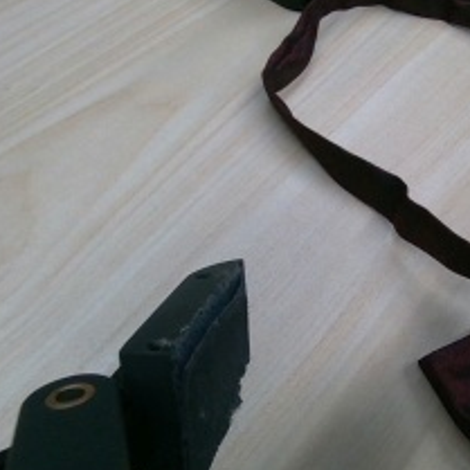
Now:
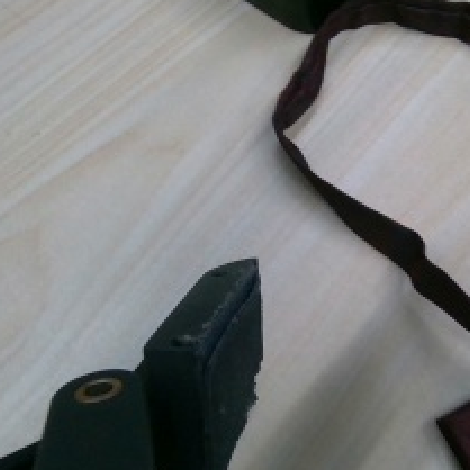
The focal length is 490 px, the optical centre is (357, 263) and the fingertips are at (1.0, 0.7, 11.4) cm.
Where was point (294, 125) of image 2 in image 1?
[285, 88]
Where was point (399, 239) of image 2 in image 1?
[383, 186]
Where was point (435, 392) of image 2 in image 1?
[417, 335]
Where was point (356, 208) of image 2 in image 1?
[344, 162]
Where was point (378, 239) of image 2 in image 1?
[364, 192]
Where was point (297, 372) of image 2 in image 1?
[278, 310]
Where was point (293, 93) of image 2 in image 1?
[283, 55]
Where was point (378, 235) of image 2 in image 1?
[364, 188]
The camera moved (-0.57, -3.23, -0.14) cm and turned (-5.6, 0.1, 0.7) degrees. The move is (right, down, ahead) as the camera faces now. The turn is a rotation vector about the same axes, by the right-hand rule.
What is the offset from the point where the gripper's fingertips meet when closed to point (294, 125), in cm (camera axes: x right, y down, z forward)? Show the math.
Same point in image 1: (285, 88)
Lens distortion: small
Without the rotation = (285, 88) rotated by (5.6, -0.1, -0.7) degrees = (279, 33)
Disparity in y = 33 − 125 = -92 px
Pixels from centre = 33 − 263 = -230 px
Depth = (focal length × move down − pixels from centre × move ahead) / disparity = (490 × (-3.23) − (-230) × (-0.14)) / (-92) = (-1582.7 − 32.2) / (-92) = -1614.9 / (-92) = 17.6 cm
Right of the camera = (x − centre x) × depth / focal length = (294 − 357) × 17.6 / 490 = -2.3 cm
Down from the camera = (y − centre y) × depth / focal length = (125 − 263) × 17.6 / 490 = -5.0 cm
Offset = (right, down, depth) − fingertips = (-2.3, -5.0, 17.6) − (1.0, 0.7, 11.4) = (-3.3, -5.7, 6.2) cm
Would closing now pinch that exact spot? no
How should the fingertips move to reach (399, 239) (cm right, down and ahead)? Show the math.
Same point in image 1: (383, 186)
Lens distortion: small
Without the rotation = (383, 186) rotated by (5.6, -0.1, -0.7) degrees = (381, 136)
Disparity in y = 136 − 239 = -103 px
Pixels from centre = 136 − 263 = -127 px
Depth = (focal length × move down − pixels from centre × move ahead) / disparity = (490 × (-3.23) − (-127) × (-0.14)) / (-103) = (-1582.7 − 17.78) / (-103) = -1600.48 / (-103) = 15.5 cm
Right of the camera = (x − centre x) × depth / focal length = (399 − 357) × 15.5 / 490 = 1.3 cm
Down from the camera = (y − centre y) × depth / focal length = (239 − 263) × 15.5 / 490 = -0.8 cm
Offset = (right, down, depth) − fingertips = (1.3, -0.8, 15.5) − (1.0, 0.7, 11.4) = (0.3, -1.5, 4.1) cm
Would closing now pinch that exact spot? no
